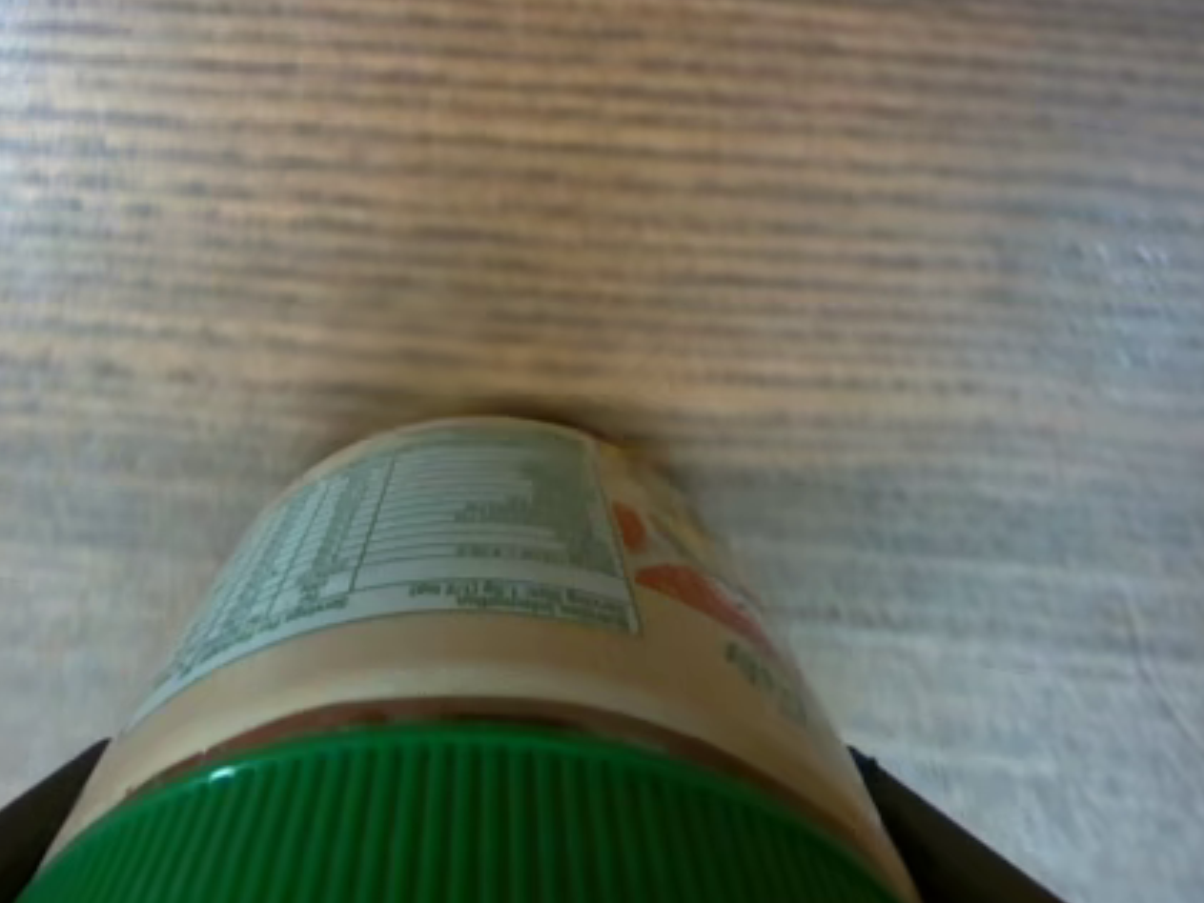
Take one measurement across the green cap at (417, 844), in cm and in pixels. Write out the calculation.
Actual size ≈ 5.1 cm
Edge pixels: (72, 844), (839, 844)
Size in pixels = 839 - 72 = 767 px
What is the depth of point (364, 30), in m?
0.10
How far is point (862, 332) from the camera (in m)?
0.11
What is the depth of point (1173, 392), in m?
0.11
